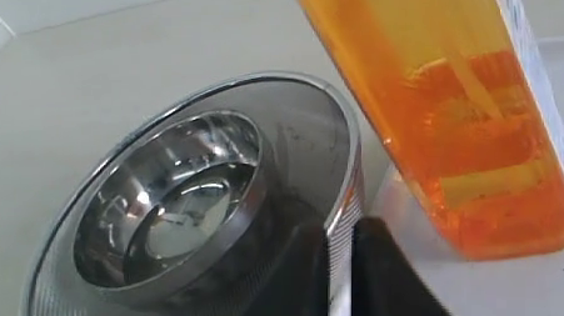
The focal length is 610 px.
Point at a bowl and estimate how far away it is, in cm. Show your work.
Pixel: (175, 224)
Edges: (74, 260), (276, 172)
Size in pixels = sqrt((276 - 74)**2 + (260 - 172)**2) = 220 px
Actual size ~ 13.6 cm
Distance = focal length * actual size / size in pixels = 610 * 13.6 / 220 = 37.7 cm
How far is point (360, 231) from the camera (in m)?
0.113
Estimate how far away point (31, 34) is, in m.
1.074
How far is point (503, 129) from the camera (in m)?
0.269
